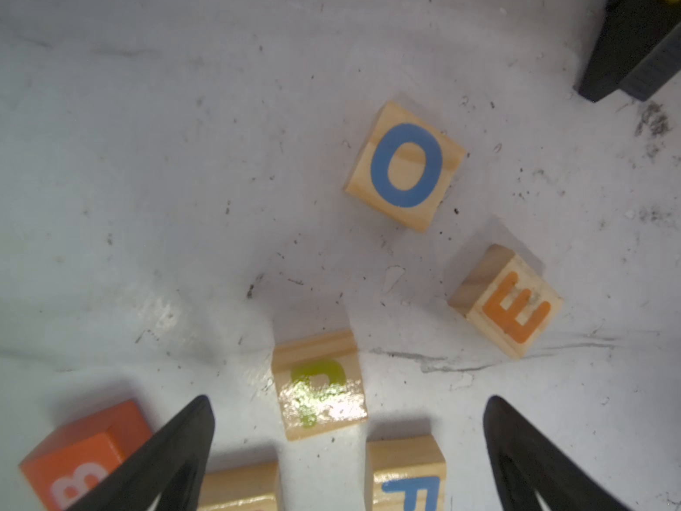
How far past the fingertips, in the pointing direction, is the cube at pixel 317,373, in mm?
-> 11 mm
What three-part shift, in the hand's frame, reaches the block at pixel 410,158?
Options: 18 mm right, 69 mm down and 33 mm forward | 18 mm right, 69 mm up and 33 mm forward
-> 18 mm right, 69 mm up and 33 mm forward
If the end effector should aim straight at the cube at pixel 317,373, what in-plane move is needed, in mm?
-> 12 mm left and 5 mm up
